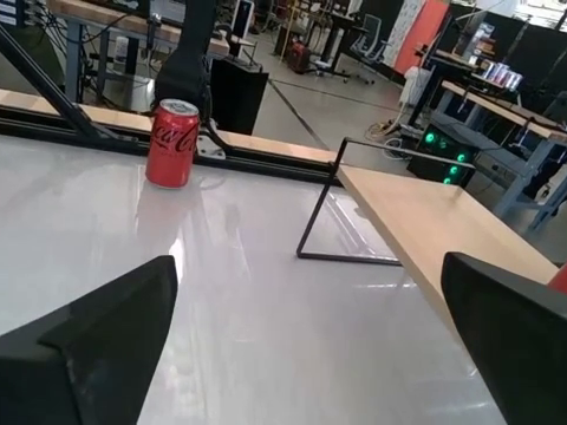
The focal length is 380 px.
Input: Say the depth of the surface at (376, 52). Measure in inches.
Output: approx. 209.9 inches
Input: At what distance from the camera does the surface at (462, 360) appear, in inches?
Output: approx. 18.3 inches
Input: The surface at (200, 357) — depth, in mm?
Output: approx. 355 millimeters
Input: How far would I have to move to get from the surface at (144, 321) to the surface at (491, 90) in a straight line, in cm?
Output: approx. 384.3 centimeters
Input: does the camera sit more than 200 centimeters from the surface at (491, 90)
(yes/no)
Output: yes
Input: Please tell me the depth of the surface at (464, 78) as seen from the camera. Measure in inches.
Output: approx. 138.4 inches
